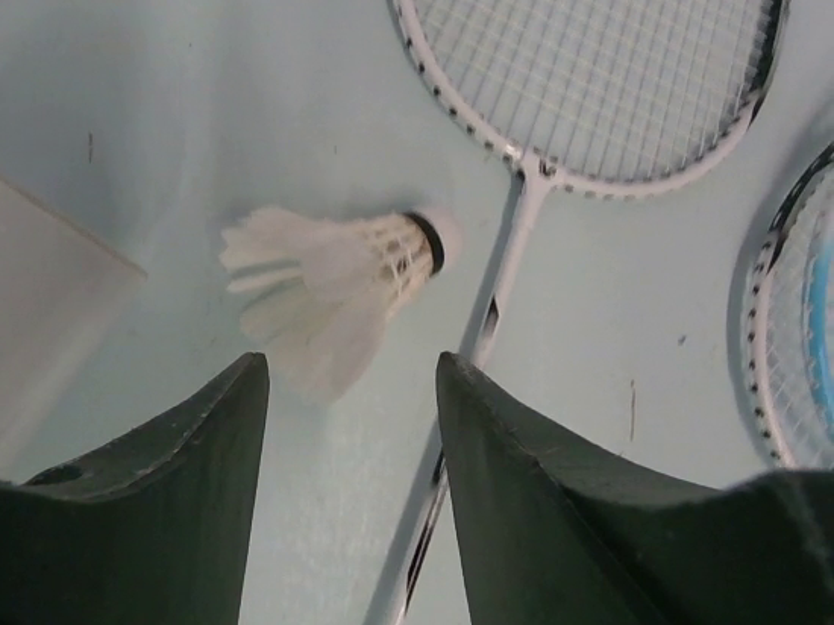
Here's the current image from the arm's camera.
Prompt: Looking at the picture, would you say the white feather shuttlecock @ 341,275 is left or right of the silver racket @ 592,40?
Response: left

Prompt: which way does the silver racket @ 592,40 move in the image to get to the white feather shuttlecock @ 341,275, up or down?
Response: down

